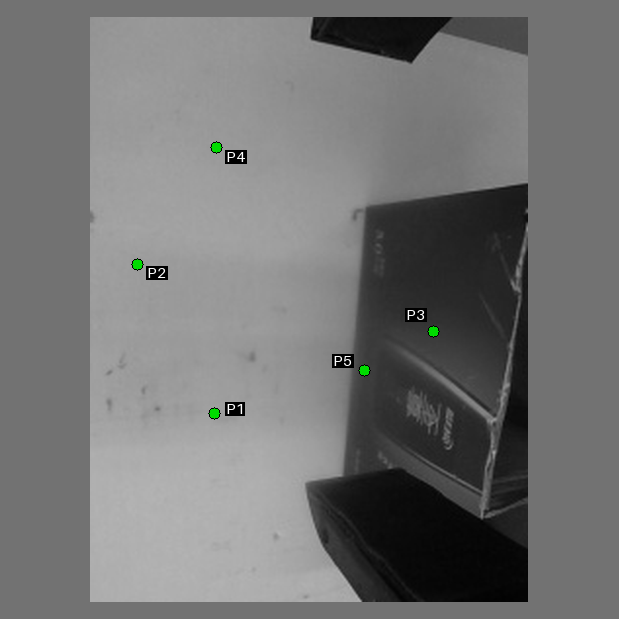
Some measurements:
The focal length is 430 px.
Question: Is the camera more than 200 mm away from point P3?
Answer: Yes

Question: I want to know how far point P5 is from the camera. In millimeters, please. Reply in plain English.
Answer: Roughly 326 mm.

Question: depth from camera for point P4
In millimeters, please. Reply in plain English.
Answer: I'd say 290 mm.

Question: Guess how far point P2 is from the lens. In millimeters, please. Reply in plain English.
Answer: Point P2 sits about 285 mm away.

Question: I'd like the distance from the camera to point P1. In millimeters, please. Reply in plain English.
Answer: Roughly 317 mm from the viewpoint.

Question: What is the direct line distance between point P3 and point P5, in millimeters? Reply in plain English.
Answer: About 94 mm.

